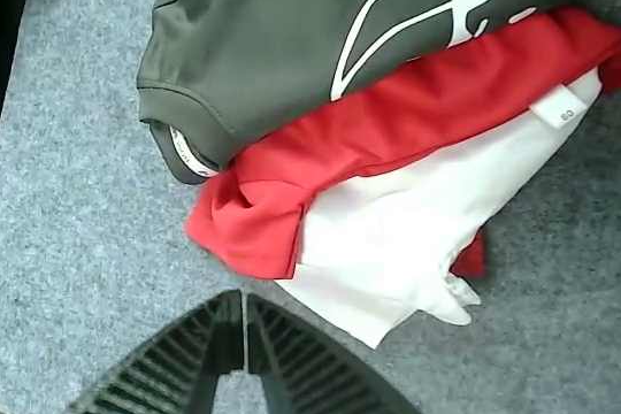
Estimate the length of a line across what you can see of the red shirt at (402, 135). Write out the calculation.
Actual span ≈ 22.1 cm
Endpoints: (206, 248), (600, 22)
Apparent span = √((600 − 206)² + (248 − 22)²) = 454 px
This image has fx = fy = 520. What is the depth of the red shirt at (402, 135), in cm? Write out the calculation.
Depth = focal length × actual span ÷ apparent span = 520 × 22.1 ÷ 454 = 25.3 cm
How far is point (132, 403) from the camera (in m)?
0.09
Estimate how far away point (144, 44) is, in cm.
34.2
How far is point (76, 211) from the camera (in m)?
0.36
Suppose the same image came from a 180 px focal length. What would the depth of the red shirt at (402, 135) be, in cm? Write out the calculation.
Depth = focal length × actual span ÷ apparent span = 180 × 22.1 ÷ 454 = 8.8 cm
